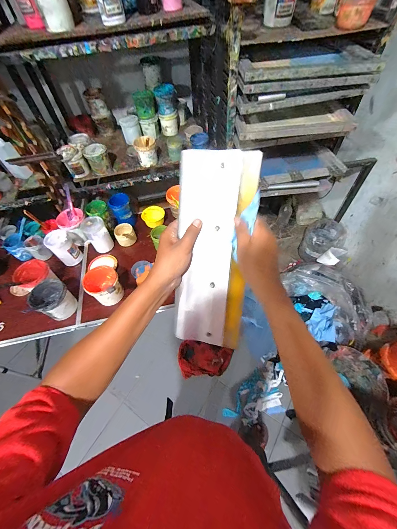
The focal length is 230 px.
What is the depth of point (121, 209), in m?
1.089
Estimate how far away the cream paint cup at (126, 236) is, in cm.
110.7
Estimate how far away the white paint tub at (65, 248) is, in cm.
102.8
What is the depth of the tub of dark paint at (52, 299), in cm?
88.0
